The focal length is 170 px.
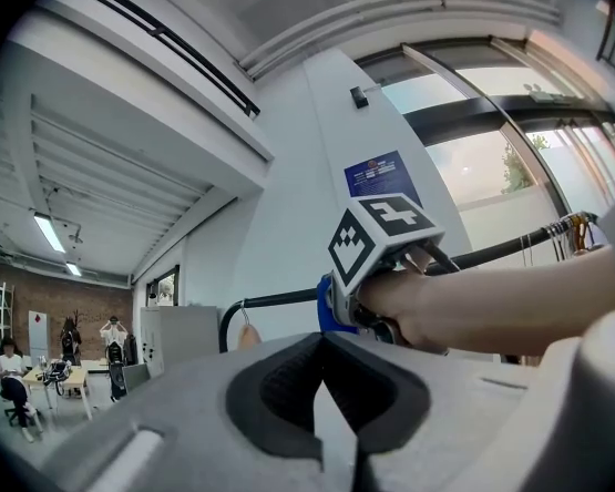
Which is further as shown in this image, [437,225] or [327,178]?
[327,178]

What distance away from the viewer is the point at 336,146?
0.939 meters

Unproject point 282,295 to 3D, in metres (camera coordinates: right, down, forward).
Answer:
(-0.056, 0.106, 0.353)

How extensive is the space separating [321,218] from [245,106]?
178.3 centimetres

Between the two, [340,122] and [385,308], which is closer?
[385,308]

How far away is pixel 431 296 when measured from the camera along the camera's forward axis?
0.098 m

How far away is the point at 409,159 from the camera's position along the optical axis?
27.02 inches

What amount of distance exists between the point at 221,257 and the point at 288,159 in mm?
922

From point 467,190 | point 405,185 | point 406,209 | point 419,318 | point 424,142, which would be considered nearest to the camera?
point 419,318

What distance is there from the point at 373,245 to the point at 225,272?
51.53 inches

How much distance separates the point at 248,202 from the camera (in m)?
1.260

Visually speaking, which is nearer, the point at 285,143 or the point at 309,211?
the point at 309,211

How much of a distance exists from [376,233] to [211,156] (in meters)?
1.124

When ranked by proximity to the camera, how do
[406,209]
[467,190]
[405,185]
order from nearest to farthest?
[406,209]
[405,185]
[467,190]

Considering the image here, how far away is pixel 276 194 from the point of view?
3.648ft

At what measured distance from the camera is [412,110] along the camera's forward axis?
101.5 cm

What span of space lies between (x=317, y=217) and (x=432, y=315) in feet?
2.680

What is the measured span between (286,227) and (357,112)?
0.910m

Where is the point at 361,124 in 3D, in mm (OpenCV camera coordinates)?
(321, -762, 885)

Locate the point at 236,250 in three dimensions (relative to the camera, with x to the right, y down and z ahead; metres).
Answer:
(-0.521, 0.034, 1.194)

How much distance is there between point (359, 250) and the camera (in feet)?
0.409

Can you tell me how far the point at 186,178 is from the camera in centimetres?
129.9

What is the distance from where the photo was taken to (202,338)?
0.962m
